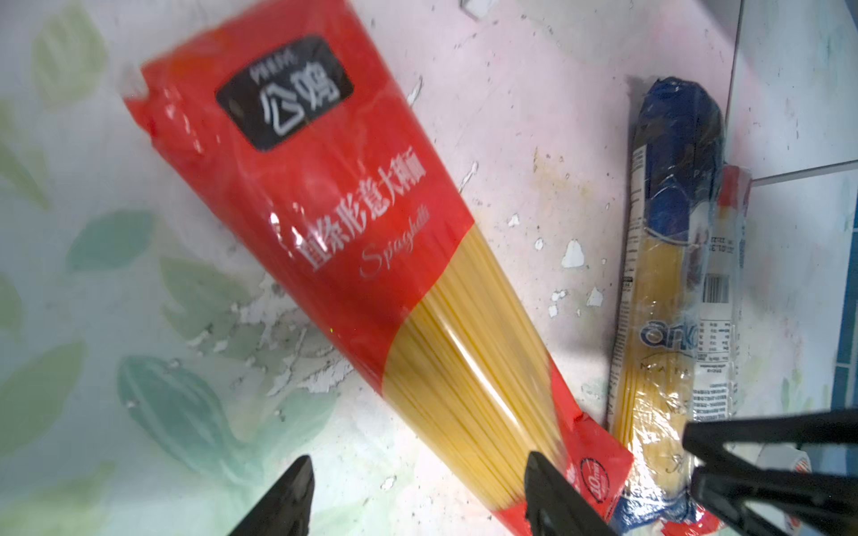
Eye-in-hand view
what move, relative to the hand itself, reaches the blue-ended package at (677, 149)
158 mm right; 75 mm up; 137 mm forward
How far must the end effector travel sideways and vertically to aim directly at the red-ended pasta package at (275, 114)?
42 mm left; 90 mm up
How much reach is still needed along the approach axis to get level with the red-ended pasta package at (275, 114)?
Around 36 mm
